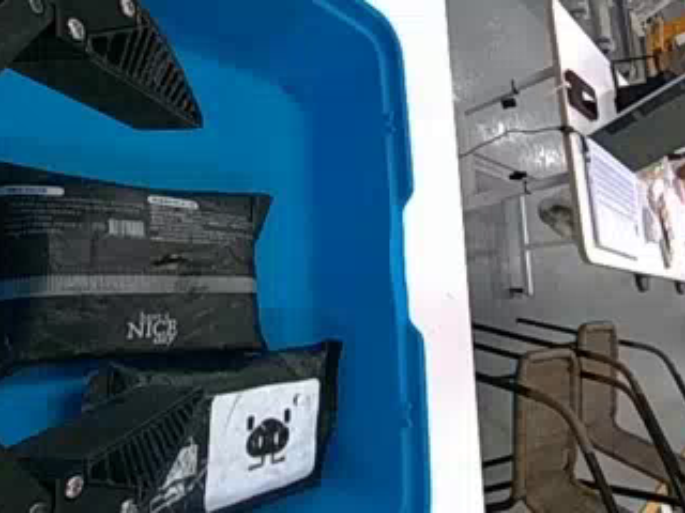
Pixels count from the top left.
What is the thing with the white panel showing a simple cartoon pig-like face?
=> It is a dark plastic package, like a pouch or packet.
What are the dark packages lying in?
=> They are lying in a blue plastic bin.
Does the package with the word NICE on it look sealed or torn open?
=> It looks sealed.
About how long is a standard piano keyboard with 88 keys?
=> About 1.2 metres
Depth reading at pixel (285, 210)? Answer in inches. Digits only.
=> 12.4
Depth-wise, which is further back, the labelled pouch seen at (264, 439) or pixel (658, 219)?
=> pixel (658, 219)
